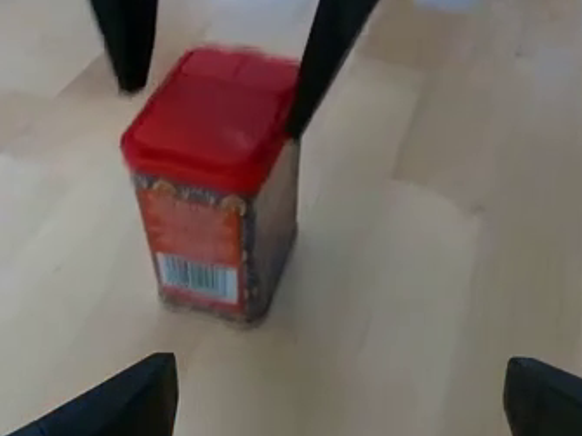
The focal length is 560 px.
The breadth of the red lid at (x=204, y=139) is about 4.4 centimeters.
